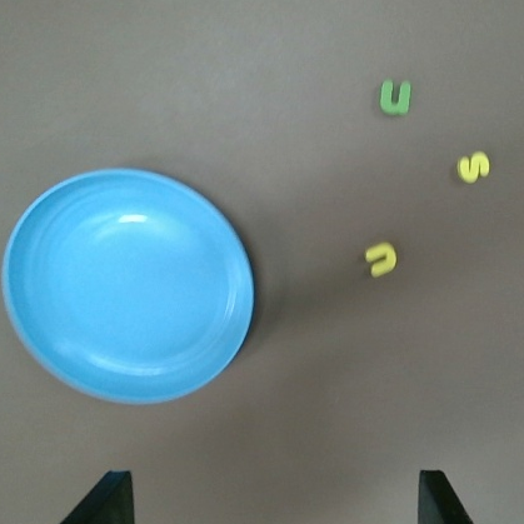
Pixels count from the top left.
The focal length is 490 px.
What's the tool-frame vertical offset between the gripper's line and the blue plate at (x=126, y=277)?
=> Up 5.9 cm.
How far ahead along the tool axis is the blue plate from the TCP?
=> 24.7 cm.
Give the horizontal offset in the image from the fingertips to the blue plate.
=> Left 14.2 cm.
